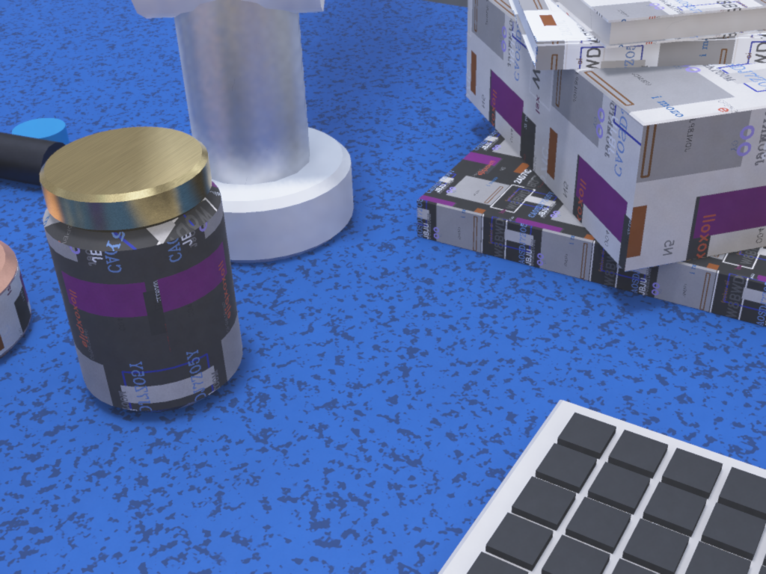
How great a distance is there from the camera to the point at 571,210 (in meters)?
0.464

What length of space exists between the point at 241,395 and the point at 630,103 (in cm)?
20.2

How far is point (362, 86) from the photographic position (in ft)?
2.205

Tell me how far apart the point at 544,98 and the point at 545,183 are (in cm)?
4.4

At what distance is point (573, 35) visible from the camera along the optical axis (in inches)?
17.01

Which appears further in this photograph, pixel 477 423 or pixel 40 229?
pixel 40 229

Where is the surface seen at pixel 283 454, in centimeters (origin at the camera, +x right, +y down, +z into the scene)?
(-3.8, 6.4, 36.3)

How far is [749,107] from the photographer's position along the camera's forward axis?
39.1cm

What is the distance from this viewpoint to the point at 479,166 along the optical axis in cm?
51.1

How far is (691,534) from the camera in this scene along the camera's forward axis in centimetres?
30.4

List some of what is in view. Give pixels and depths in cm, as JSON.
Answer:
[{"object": "jar", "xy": [143, 266], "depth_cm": 34.2}]

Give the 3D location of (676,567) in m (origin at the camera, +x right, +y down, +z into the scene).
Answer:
(0.090, 0.086, 0.293)

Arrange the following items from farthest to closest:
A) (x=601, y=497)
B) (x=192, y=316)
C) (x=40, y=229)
(x=40, y=229)
(x=192, y=316)
(x=601, y=497)

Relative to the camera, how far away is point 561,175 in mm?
468

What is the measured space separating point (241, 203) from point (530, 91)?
158 millimetres

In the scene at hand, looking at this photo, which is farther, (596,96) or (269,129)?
(269,129)

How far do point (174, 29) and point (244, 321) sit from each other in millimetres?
435

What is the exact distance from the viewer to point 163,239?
0.340 meters
